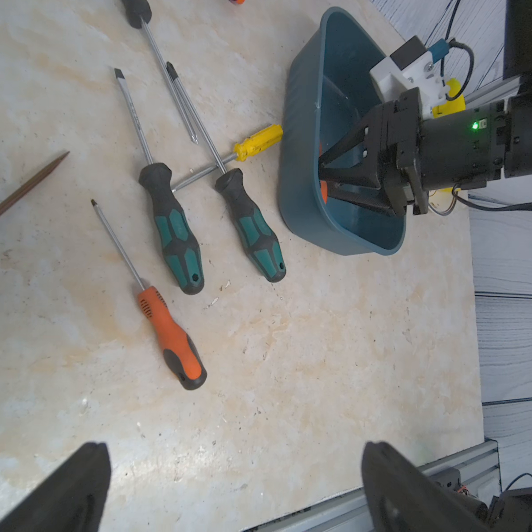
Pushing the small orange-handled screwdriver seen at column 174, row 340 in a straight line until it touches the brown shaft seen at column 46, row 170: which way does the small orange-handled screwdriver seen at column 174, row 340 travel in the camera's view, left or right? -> Left.
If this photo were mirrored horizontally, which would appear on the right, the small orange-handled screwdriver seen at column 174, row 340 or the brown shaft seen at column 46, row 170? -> The brown shaft.
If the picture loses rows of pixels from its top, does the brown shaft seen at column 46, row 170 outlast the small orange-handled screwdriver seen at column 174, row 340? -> No.
